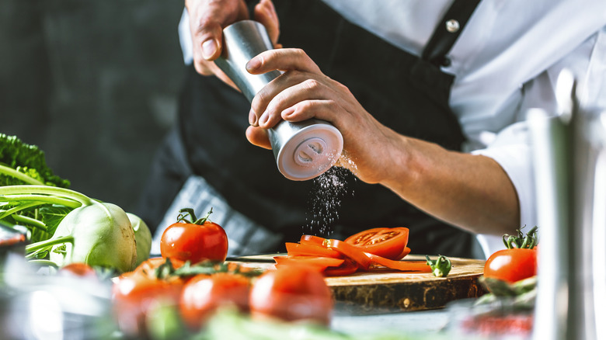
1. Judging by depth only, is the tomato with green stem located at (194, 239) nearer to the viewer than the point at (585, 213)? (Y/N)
N
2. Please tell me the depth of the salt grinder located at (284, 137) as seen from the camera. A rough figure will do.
Around 86 cm
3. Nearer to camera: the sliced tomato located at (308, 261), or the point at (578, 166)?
The point at (578, 166)
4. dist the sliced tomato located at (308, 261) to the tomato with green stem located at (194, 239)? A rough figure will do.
Around 12 cm
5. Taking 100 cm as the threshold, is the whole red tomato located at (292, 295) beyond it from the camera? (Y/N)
N
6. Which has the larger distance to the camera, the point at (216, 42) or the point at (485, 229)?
The point at (485, 229)
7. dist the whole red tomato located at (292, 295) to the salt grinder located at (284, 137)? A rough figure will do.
Around 27 cm
